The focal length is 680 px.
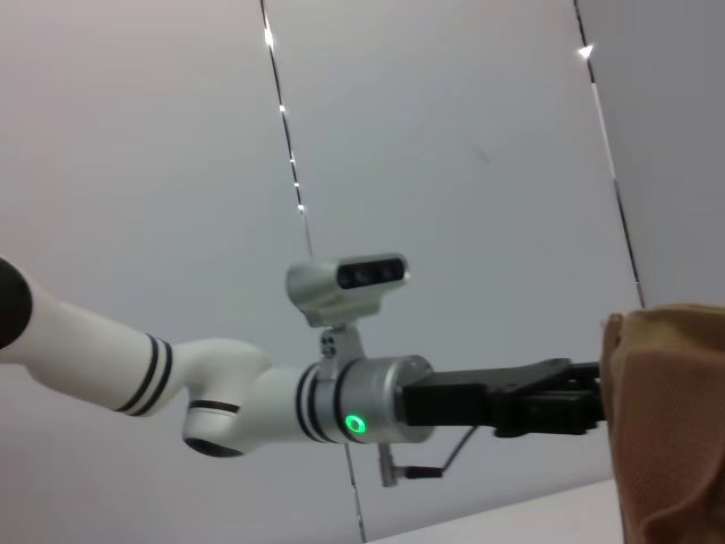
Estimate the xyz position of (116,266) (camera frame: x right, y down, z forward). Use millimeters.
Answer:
(-286, -8, 777)

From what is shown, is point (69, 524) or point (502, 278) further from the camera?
point (502, 278)

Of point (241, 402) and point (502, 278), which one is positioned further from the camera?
point (502, 278)

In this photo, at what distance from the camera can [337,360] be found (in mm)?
466

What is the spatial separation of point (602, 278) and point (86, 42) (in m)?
0.69

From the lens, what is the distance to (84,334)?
0.46m

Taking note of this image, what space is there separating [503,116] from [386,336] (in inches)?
12.72

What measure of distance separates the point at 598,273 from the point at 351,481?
0.41 meters

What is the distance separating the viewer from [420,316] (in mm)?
840

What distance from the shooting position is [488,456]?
0.84 meters

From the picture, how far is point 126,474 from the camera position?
0.75 m

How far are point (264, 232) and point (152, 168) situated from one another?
147mm

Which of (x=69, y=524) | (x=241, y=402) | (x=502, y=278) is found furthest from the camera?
(x=502, y=278)

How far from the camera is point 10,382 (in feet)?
2.41

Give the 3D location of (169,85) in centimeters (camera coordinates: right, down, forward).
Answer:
(-23.6, -22.1, 81.2)

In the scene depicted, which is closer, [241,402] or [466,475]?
[241,402]

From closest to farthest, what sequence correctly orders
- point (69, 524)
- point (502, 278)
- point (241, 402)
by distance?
1. point (241, 402)
2. point (69, 524)
3. point (502, 278)

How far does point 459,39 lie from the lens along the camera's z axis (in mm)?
888

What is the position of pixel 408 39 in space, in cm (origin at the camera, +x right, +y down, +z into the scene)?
(4.8, -29.8, 87.5)

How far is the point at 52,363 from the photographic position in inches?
17.84

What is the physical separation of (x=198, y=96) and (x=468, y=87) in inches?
13.26

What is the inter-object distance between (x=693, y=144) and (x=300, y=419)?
0.55 metres

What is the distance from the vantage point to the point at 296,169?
832 mm
